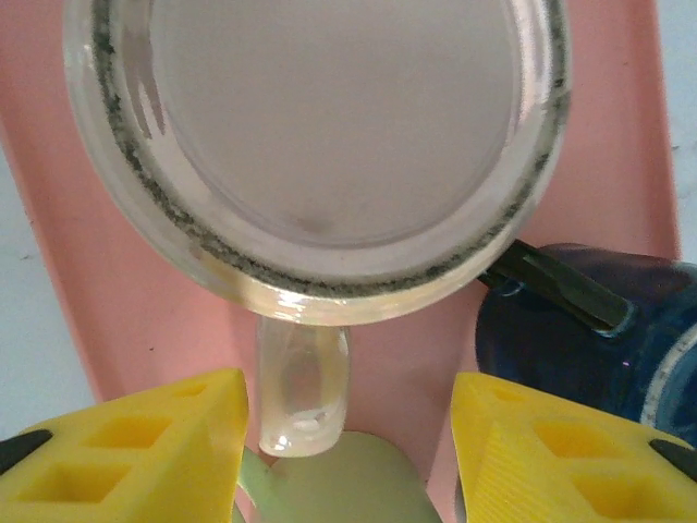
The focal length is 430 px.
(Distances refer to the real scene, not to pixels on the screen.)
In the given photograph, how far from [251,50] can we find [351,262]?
0.116ft

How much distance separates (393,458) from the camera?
0.626 ft

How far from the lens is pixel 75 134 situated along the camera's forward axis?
15.9 centimetres

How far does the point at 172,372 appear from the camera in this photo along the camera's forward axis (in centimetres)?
17.7

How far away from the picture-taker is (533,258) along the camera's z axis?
148 millimetres

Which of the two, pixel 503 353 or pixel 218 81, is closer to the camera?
pixel 218 81

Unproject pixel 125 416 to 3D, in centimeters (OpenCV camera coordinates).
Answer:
(-3.7, 2.6, 7.0)

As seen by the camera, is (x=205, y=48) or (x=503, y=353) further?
(x=503, y=353)

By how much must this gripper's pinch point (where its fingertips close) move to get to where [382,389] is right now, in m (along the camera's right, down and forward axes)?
(0.016, 0.030, 0.102)

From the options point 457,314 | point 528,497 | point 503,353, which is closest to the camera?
point 528,497

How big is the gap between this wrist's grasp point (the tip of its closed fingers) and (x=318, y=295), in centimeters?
3.7

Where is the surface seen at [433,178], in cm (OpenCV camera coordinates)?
(1.4, -1.3, 7.0)

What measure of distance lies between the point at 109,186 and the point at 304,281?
0.106 feet

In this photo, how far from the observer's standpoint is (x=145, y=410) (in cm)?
7.1

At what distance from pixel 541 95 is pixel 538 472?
58mm

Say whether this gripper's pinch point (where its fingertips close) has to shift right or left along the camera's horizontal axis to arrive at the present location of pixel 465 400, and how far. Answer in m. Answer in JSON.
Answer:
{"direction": "right", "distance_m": 0.023}

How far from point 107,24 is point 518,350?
0.542 feet

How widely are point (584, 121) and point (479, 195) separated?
0.546 ft

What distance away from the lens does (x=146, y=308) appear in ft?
0.565

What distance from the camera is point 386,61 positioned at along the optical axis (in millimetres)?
68

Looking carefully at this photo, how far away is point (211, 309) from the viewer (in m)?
0.177

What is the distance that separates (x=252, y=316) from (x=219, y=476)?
0.106 metres

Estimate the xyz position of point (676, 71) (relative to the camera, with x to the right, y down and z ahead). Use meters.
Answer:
(0.163, -0.093, 0.209)

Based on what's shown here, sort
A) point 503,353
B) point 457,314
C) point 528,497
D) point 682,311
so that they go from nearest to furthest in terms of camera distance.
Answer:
point 528,497 → point 682,311 → point 503,353 → point 457,314

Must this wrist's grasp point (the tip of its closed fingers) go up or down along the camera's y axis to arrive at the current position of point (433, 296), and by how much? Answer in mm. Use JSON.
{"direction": "up", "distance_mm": 23}

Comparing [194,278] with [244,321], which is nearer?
[194,278]

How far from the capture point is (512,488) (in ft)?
0.205
